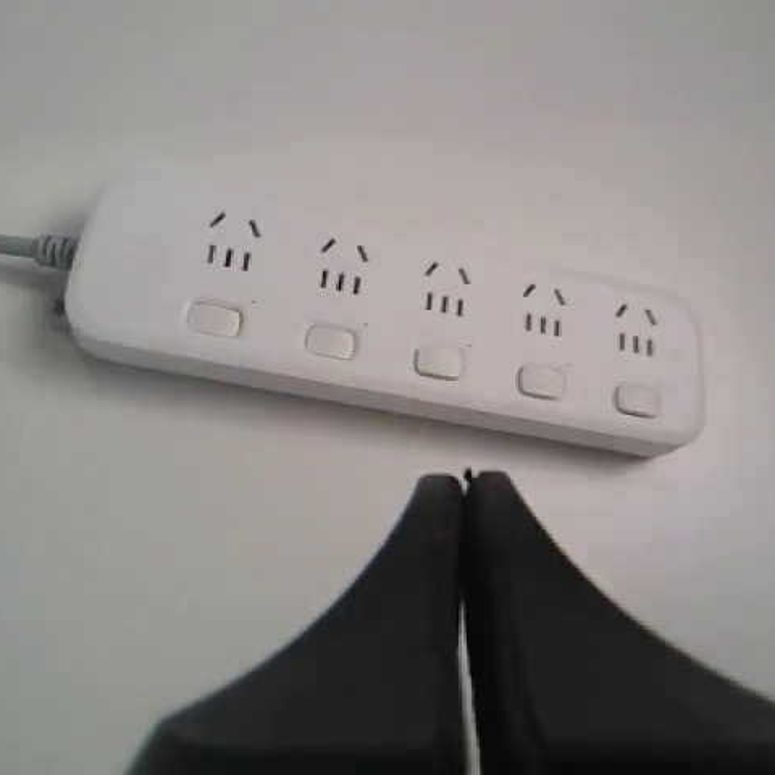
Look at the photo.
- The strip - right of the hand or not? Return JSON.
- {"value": false}
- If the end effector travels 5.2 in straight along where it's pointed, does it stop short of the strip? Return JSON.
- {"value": true}
